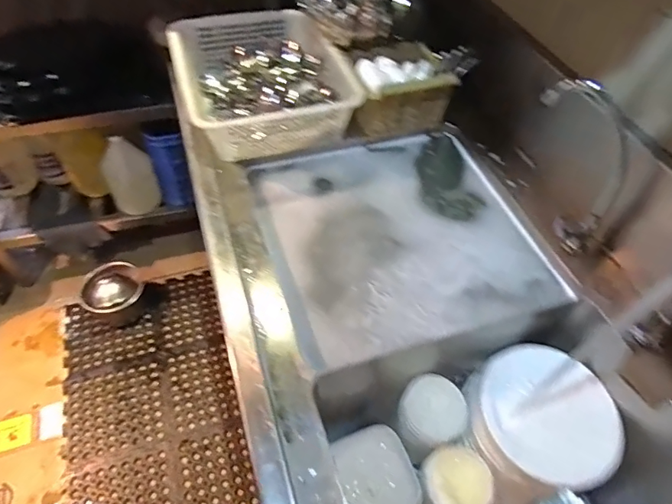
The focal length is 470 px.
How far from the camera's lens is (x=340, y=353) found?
75.5cm

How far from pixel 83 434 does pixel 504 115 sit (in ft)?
4.93

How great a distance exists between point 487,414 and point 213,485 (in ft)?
2.98

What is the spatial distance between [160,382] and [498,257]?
1.15 metres

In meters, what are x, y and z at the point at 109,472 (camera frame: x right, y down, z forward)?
(-0.649, 0.632, 1.356)

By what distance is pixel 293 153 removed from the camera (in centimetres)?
104.5

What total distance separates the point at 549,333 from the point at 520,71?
658mm

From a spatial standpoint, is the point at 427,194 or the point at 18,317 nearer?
the point at 427,194

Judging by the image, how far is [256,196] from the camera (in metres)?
0.97

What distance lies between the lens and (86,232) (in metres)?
1.67

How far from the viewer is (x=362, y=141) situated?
3.586 ft

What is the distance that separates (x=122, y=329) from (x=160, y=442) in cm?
44.3

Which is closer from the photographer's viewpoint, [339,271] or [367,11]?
[339,271]

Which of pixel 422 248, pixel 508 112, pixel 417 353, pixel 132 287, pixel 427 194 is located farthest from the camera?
pixel 132 287

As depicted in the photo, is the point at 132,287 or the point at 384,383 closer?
the point at 384,383

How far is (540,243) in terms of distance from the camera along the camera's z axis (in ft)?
3.04

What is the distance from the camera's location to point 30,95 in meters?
1.35

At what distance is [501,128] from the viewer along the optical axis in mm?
1219

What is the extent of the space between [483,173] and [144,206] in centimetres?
119.2

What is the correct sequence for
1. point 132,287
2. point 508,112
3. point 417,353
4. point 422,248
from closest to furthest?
1. point 417,353
2. point 422,248
3. point 508,112
4. point 132,287

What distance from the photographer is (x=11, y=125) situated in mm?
1296

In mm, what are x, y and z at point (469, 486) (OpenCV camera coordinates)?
(221, 387, 777)

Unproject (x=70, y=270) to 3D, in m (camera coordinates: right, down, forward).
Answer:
(-1.020, 0.070, 1.815)
